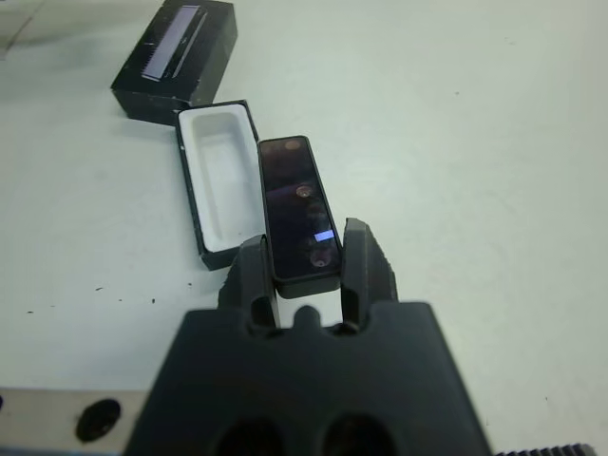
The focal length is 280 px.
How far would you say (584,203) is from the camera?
0.211 m

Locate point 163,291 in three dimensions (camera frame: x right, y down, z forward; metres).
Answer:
(-0.084, 0.026, 0.157)

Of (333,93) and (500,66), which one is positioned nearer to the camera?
(333,93)

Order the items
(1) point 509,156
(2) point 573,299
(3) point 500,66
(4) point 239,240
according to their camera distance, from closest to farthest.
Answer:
1. (4) point 239,240
2. (2) point 573,299
3. (1) point 509,156
4. (3) point 500,66

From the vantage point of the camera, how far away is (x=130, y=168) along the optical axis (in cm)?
18.4

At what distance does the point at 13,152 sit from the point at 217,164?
135mm

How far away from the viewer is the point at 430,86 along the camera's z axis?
0.795 ft

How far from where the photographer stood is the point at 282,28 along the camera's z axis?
0.252 m

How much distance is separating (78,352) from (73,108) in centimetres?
17.0

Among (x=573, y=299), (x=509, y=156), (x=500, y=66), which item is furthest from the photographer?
(x=500, y=66)

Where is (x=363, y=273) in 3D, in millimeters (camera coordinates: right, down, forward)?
(15, 9, 84)

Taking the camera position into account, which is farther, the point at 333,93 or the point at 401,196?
the point at 333,93

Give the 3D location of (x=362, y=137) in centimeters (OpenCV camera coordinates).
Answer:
(3.7, -8.1, 21.3)

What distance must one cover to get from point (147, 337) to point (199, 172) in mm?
95

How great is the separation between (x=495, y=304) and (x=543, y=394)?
0.176 feet

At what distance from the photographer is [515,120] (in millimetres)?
238

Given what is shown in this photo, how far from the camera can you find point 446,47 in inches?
10.45

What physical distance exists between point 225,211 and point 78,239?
8.5 centimetres

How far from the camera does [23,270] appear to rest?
0.503 ft

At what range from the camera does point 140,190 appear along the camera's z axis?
179 mm

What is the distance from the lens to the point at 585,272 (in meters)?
0.188

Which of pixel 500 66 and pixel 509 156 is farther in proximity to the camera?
pixel 500 66

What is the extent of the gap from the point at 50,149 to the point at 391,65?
269mm
